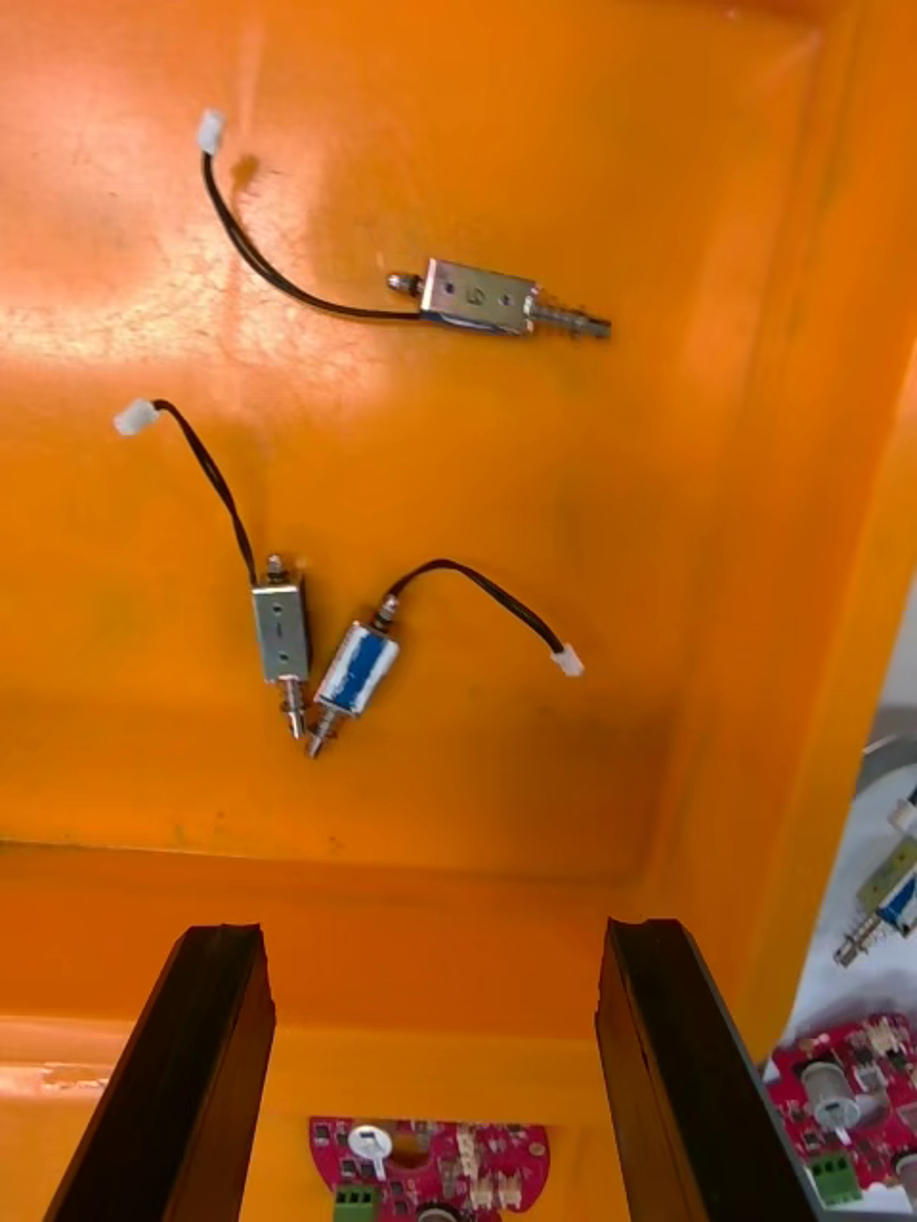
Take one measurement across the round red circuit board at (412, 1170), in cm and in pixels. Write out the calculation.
True span ≈ 9.0 cm
Endpoints: (316, 1168), (549, 1175)
Span in pixels = √((549 - 316)² + (1175 - 1168)²) = 233 px
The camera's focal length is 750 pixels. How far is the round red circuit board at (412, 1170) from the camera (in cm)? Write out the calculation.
Distance = focal length × true span / span in pixels = 750 × 9.0 / 233 = 29.0 cm
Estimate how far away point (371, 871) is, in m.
0.257
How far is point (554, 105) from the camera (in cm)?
20.1
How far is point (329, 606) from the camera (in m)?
0.233
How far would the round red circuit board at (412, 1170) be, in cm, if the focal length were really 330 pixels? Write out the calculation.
Distance = focal length × true span / span in pixels = 330 × 9.0 / 233 = 12.7 cm
